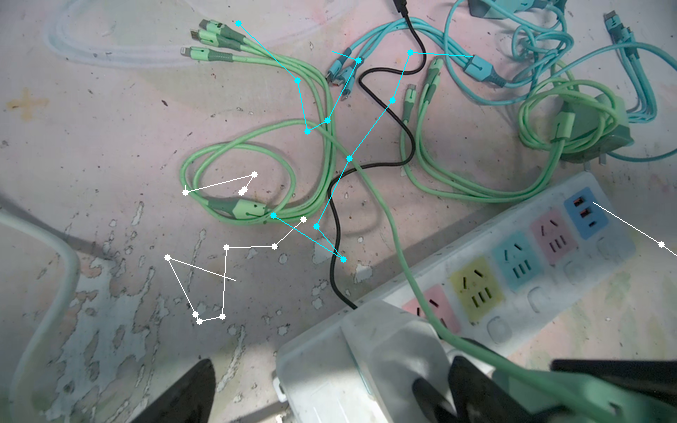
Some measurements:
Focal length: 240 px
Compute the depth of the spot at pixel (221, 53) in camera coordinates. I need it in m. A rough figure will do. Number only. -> 0.20
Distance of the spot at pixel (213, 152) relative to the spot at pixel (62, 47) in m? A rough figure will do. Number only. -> 0.13
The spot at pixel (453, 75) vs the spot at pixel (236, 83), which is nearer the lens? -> spot at pixel (236, 83)
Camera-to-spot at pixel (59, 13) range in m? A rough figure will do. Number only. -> 0.18
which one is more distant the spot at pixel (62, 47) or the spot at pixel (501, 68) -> spot at pixel (501, 68)
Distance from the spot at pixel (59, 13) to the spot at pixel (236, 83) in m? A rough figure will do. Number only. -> 0.14
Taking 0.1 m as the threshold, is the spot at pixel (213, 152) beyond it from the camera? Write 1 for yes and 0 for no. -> 1
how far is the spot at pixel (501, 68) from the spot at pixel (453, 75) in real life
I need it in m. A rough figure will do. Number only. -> 0.07
